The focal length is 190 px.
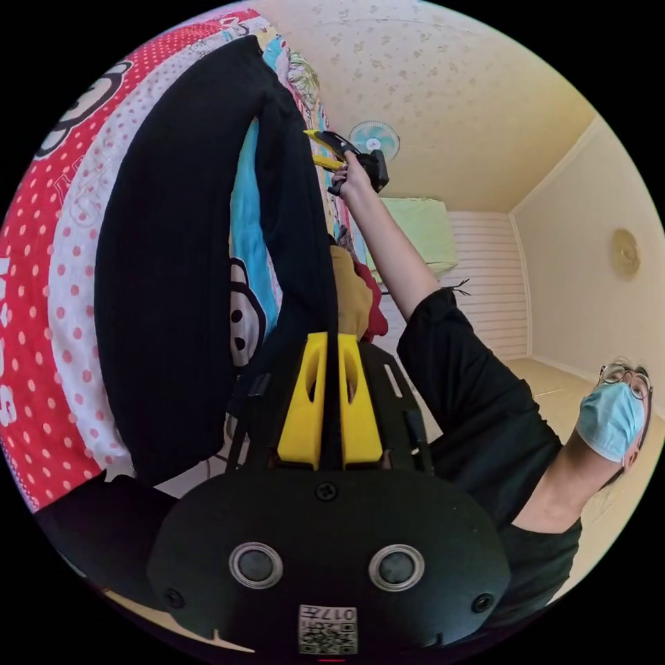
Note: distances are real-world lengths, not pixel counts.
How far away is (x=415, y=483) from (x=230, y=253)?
306mm

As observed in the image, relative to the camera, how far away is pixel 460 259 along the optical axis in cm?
199.6

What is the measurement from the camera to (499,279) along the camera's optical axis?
1.886 m

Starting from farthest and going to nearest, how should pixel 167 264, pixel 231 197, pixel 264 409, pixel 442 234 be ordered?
pixel 442 234
pixel 231 197
pixel 167 264
pixel 264 409

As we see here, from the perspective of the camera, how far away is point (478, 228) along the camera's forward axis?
185.2cm

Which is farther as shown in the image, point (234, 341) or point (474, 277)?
point (474, 277)

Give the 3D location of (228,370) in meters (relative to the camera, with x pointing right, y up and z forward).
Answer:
(-0.138, -0.039, 0.227)

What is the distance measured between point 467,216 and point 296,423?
9.650 feet

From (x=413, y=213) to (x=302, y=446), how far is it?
238.9 cm

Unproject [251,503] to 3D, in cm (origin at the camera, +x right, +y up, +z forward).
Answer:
(-2.4, -4.7, 4.1)

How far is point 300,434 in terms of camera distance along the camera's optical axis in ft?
0.222

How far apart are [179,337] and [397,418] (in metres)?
0.200

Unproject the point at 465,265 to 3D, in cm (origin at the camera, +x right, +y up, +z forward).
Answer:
(159.6, 91.5, 199.3)

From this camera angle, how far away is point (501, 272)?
185.9cm

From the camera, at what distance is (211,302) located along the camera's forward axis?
0.200 meters

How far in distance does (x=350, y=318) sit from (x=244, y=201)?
0.429 m

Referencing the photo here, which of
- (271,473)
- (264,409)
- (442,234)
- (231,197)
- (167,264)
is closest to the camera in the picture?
(271,473)

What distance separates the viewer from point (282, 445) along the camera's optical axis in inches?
2.50

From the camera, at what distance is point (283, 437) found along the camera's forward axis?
0.217 feet

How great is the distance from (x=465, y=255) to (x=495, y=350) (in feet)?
4.158

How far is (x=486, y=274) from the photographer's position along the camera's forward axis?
193.2cm

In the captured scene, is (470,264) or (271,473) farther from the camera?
(470,264)

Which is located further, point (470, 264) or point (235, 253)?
point (470, 264)
